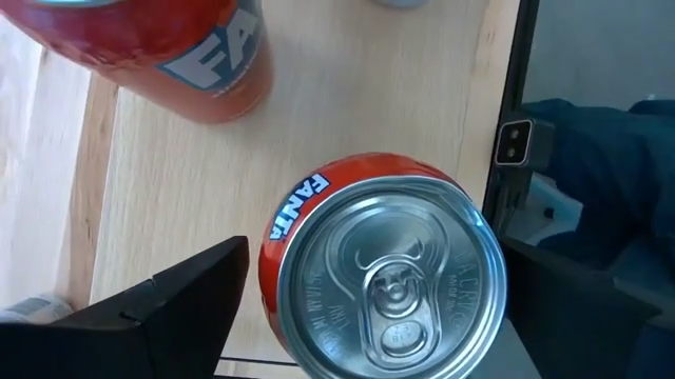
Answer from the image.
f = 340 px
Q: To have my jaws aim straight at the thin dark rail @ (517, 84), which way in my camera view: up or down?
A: up
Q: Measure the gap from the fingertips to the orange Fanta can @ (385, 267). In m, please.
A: 0.026
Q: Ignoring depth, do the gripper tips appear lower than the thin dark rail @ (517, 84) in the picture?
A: yes
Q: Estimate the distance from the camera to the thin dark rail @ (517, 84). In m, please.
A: 0.367
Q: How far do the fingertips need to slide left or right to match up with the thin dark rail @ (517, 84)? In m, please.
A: 0.181 right
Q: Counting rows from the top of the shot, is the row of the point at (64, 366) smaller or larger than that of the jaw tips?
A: larger
